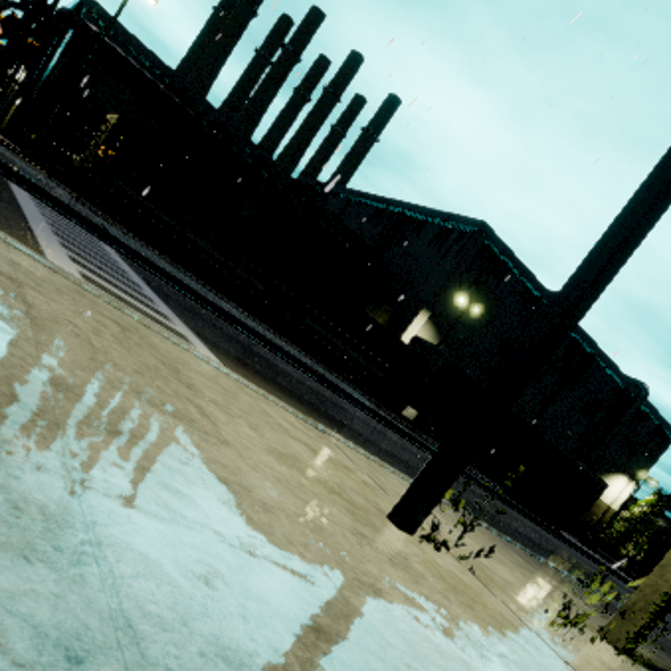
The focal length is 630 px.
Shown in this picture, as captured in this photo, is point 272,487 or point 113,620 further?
point 272,487

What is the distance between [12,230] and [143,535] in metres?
7.19

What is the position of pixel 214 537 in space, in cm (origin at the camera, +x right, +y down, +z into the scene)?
(-43, 72, 215)

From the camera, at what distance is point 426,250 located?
56.5 metres

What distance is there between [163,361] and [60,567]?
3392 millimetres

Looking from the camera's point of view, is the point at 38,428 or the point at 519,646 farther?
the point at 519,646

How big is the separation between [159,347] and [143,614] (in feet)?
12.8

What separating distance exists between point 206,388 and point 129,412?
193 centimetres

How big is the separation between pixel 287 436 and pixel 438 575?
1.73m

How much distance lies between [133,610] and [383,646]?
1.20 meters

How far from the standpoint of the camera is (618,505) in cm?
7544

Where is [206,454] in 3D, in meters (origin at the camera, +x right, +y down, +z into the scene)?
(-0.66, 0.61, 3.08)

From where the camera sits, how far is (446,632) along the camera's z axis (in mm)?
2983

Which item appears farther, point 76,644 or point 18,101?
point 18,101

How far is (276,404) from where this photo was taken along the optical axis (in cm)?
663

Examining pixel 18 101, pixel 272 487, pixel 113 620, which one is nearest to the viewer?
pixel 113 620

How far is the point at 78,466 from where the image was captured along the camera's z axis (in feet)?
6.34

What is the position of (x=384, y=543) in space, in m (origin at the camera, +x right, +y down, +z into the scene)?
(0.30, 1.32, 3.91)

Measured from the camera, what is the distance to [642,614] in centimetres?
641

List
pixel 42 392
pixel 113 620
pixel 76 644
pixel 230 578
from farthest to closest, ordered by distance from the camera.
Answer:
pixel 42 392 > pixel 230 578 > pixel 113 620 > pixel 76 644

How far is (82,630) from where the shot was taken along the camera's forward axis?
3.93ft

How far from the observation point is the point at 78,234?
13.5 m

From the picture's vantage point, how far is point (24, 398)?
216cm
